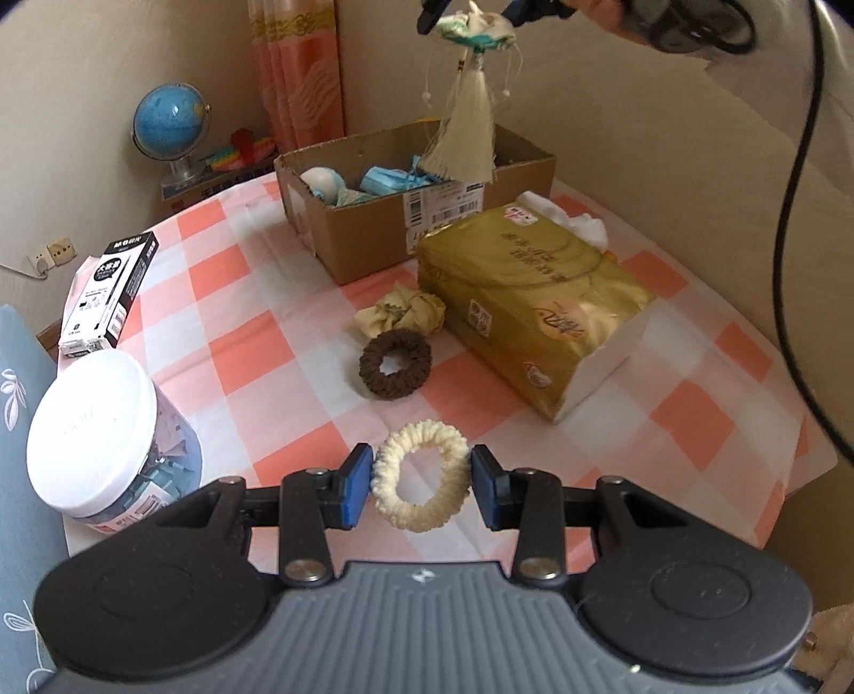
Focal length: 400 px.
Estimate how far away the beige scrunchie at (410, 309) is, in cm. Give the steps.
Physical size ~ 6.0 cm
Opposite edges: (357, 313), (445, 309)
Size in the image = sqrt((445 - 357)**2 + (313 - 309)**2) = 88 px
Depth = focal length * physical size / size in the image = 400 * 6.0 / 88 = 27.3 cm
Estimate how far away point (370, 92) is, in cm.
67.5
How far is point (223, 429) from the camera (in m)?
0.227
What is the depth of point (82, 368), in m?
0.170
